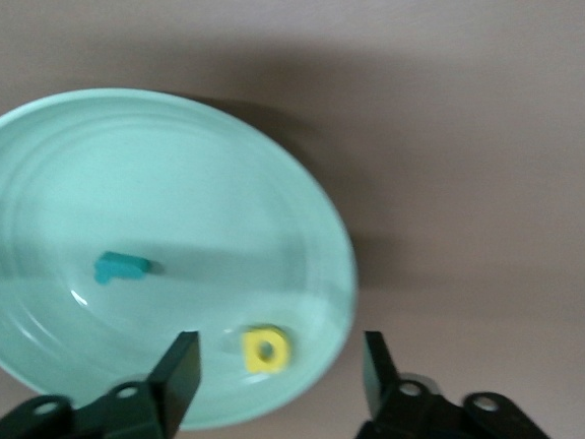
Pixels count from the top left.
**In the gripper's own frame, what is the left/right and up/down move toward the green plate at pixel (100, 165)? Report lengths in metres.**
0.089 m to the left, 0.076 m up

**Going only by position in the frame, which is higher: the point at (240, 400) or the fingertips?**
the fingertips

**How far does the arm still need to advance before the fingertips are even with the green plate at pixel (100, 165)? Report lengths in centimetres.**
3.1 cm

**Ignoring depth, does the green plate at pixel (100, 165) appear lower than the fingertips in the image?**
no

